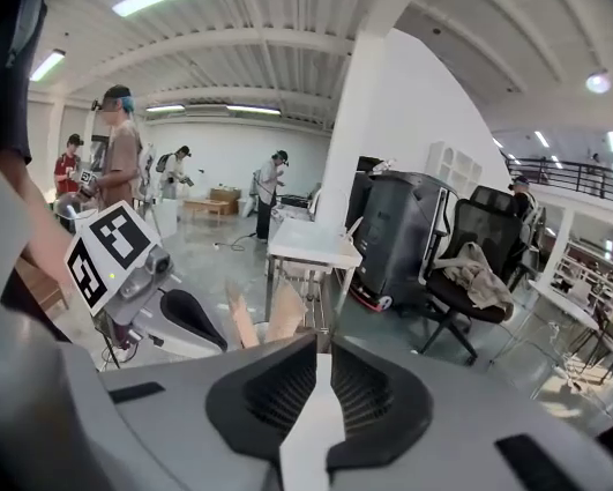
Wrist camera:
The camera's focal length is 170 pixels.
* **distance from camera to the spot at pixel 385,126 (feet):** 6.6
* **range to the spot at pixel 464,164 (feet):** 6.3
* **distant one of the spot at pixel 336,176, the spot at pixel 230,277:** spot at pixel 230,277
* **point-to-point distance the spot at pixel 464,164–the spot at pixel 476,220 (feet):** 6.1
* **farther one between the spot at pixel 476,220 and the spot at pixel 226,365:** spot at pixel 476,220
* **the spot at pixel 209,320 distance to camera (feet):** 0.6
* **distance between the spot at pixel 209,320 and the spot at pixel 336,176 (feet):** 4.7
